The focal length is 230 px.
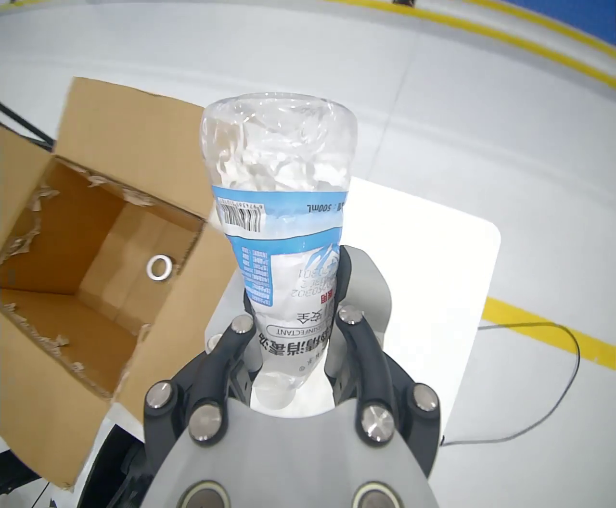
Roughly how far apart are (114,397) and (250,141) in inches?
12.95

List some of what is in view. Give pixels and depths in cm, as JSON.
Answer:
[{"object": "bottle", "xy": [280, 193], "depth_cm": 7.5}]

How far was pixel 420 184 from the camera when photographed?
1091mm

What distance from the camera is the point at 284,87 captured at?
128.4cm

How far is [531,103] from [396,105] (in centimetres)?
72.9

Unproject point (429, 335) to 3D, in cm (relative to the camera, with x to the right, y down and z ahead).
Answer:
(20.0, 13.4, 37.1)

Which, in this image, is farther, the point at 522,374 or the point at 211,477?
the point at 522,374

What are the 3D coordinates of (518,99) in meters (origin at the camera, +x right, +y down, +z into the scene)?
(1.153, -0.829, 1.150)

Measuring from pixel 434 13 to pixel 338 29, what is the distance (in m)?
0.591

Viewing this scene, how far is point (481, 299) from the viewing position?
14.76 inches

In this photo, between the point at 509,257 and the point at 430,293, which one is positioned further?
the point at 509,257

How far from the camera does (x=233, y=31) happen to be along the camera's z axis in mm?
1431

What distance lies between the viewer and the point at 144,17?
5.085 ft

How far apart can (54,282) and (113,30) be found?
2324 mm

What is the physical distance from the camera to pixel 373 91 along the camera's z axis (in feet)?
4.108

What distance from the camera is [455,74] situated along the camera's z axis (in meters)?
1.222

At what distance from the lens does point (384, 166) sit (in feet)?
3.704

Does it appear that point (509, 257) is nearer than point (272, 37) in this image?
Yes
